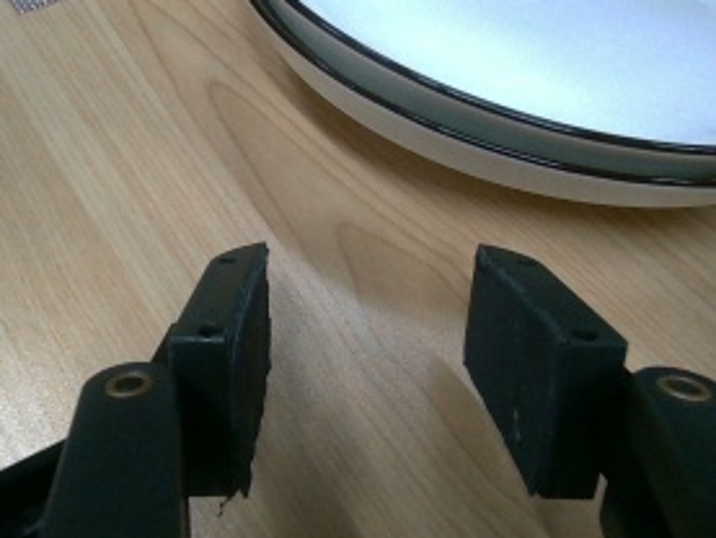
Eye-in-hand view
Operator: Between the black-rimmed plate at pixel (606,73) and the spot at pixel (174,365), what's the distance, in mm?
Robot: 137
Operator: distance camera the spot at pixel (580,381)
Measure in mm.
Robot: 71
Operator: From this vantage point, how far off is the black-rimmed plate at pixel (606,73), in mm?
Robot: 152
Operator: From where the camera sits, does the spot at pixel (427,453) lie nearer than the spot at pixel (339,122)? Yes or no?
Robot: yes
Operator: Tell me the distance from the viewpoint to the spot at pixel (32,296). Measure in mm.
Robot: 114
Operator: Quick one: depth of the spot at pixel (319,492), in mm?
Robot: 101
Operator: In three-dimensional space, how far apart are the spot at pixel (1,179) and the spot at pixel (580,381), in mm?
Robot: 132
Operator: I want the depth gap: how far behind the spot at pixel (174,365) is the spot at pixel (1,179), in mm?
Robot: 60
